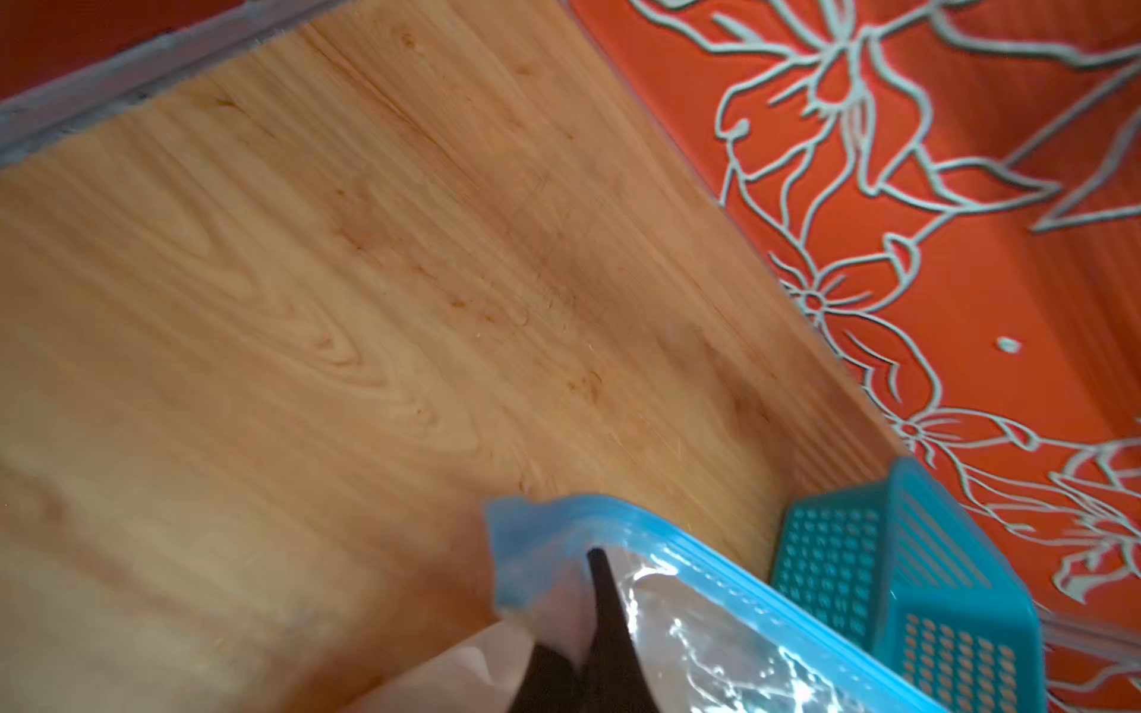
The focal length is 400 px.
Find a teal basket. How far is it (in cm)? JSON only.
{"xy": [889, 565], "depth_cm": 27.0}
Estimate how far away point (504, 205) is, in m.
0.300
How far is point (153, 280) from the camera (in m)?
0.195
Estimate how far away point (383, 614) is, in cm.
21.5
